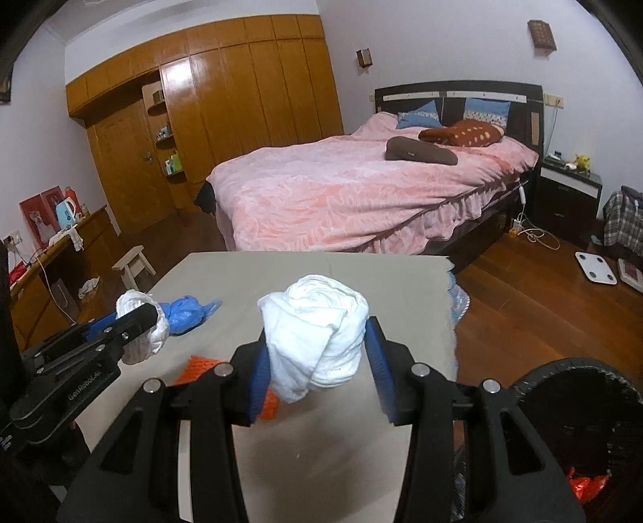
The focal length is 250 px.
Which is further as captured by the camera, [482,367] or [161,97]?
[161,97]

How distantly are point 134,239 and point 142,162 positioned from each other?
3.550 feet

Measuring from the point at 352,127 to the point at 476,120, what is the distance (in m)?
2.082

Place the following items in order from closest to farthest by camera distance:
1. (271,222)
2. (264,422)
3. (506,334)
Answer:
(264,422) → (271,222) → (506,334)

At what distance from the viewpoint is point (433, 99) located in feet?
5.745

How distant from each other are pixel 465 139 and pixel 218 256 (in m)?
1.430

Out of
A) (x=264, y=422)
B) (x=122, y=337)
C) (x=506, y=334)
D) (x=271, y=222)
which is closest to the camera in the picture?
(x=122, y=337)

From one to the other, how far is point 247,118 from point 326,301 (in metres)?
3.196

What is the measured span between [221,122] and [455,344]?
3160 millimetres

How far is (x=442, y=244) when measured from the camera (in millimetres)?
838

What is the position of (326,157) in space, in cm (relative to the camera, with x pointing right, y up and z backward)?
(1.9, 55.4, -121.2)

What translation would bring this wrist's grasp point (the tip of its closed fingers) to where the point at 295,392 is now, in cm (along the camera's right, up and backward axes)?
(-1.4, -2.4, 2.4)

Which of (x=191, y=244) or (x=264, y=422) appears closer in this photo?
(x=264, y=422)

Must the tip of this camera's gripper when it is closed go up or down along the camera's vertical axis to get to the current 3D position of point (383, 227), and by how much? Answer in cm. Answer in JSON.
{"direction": "up", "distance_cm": 13.8}

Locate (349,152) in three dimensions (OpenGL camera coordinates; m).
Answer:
(0.150, 0.622, -1.276)

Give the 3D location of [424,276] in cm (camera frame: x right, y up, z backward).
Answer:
(15.3, -1.9, -34.9)

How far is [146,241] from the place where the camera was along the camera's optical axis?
247.8 cm

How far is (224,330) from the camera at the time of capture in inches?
12.74

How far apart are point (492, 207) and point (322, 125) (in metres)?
2.810

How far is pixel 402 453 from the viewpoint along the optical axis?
157mm

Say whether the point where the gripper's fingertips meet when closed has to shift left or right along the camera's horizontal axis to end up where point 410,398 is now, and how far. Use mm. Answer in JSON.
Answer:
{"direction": "right", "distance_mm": 26}

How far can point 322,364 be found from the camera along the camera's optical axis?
0.109 meters

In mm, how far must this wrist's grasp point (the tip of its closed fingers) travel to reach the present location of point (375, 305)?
203

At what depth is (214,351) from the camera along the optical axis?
0.959 feet

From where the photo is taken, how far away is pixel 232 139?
2.617 metres

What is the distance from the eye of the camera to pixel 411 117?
182.6 centimetres

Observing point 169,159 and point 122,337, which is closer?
point 122,337
